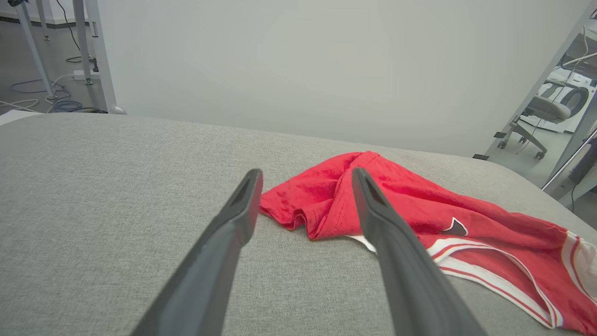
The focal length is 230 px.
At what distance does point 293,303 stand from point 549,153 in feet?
10.194

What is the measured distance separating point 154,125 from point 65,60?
1.875m

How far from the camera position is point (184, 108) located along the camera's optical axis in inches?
25.12

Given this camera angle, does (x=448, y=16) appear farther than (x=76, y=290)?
Yes

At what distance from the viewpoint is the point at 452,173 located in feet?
1.461

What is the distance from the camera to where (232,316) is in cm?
16.8

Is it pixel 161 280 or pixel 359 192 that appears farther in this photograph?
pixel 161 280

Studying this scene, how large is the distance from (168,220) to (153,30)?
0.522 metres

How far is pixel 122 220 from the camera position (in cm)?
20.9

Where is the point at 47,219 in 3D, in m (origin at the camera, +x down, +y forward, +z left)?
(0.055, 0.195, 0.227)

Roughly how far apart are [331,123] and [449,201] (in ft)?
1.403

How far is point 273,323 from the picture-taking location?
0.557 ft

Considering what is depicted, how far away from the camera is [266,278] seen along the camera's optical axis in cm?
19.5

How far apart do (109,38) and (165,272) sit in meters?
0.623

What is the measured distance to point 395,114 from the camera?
0.677m

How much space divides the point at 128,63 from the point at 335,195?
24.73 inches

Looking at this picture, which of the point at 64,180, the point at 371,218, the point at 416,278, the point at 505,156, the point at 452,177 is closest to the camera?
the point at 416,278

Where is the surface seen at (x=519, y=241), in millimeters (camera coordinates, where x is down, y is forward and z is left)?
(104, 275, -282)

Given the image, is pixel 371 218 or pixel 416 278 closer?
pixel 416 278

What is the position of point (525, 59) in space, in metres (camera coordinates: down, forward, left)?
(-0.276, 0.599, -0.634)

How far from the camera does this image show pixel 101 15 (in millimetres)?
502

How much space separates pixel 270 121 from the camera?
67.3 cm

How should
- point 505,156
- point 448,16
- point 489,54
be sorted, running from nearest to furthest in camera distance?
point 448,16 → point 489,54 → point 505,156
